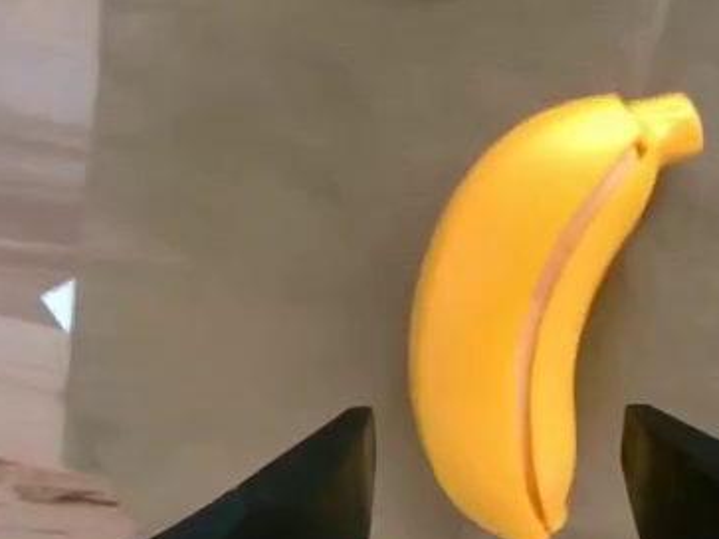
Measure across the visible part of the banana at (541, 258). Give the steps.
Real size ≈ 8.8 cm
Edges: (453, 502), (601, 96)
Size in the image = √((601 - 453)² + (502 - 96)²) = 432 px
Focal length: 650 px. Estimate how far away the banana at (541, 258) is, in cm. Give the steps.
Distance from the camera = focal length · real size / size in the image = 650 · 8.8 / 432 = 13.2 cm
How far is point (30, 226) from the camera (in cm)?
16.1
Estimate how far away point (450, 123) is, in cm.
13.7
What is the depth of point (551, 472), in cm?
13.6
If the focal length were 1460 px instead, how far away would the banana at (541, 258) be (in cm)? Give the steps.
Distance from the camera = focal length · real size / size in the image = 1460 · 8.8 / 432 = 29.7 cm
